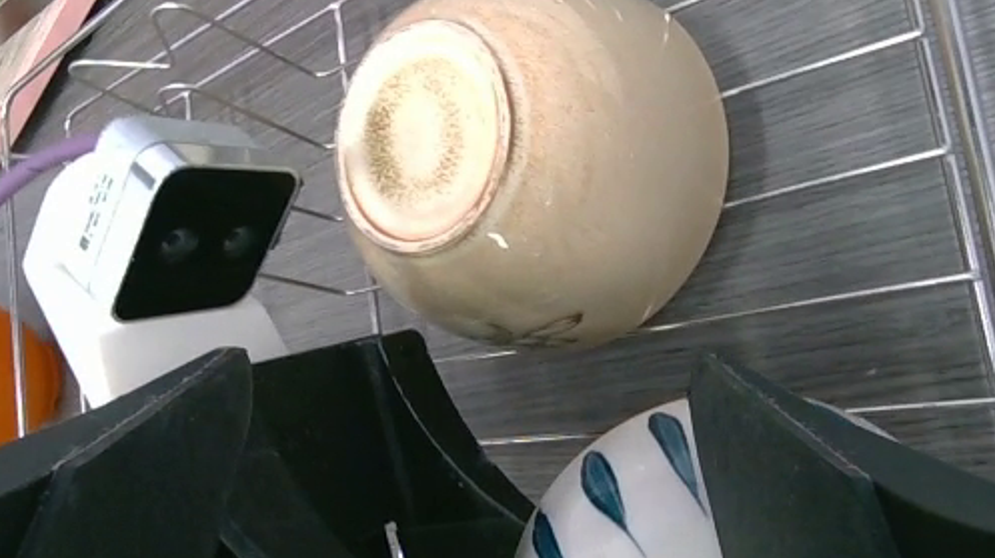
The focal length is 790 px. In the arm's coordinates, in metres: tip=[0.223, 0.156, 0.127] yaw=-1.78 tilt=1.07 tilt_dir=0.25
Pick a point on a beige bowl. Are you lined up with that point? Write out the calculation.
Beige bowl: at (555, 153)
Going straight down, the gripper lands at: (708, 348)
Offset right in the picture ≈ -0.002 m
Offset up in the picture ≈ 0.048 m
Picture right, in the arm's axes = (cos(yaw), sin(yaw)) = (cos(-1.78), sin(-1.78)) = (-0.208, -0.978)
Picture up, in the arm's axes = (-sin(yaw), cos(yaw)) = (0.978, -0.208)
Move = offset right · picture right + offset up · picture up = -0.002 · (-0.208, -0.978) + 0.048 · (0.978, -0.208) = (0.047, -0.008) m
Target = tip + move = (0.223, 0.156) + (0.047, -0.008) = (0.270, 0.148) m
Distance to move = √(0.047² + (-0.008)²) = 0.048 m
Lined up (within 0.02 m)? 0.048 ≥ 0.02, so no
